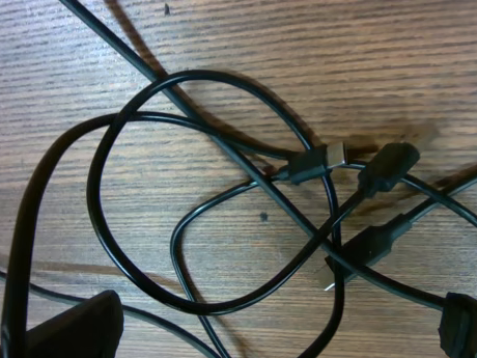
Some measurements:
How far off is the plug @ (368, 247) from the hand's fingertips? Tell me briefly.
The distance separating the plug @ (368, 247) from the fingertips is 0.046 m.
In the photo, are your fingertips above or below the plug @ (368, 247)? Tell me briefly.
In the photo, the fingertips are below the plug @ (368, 247).
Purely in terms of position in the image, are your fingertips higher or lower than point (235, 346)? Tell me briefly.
In the image, the fingertips appear higher than point (235, 346).
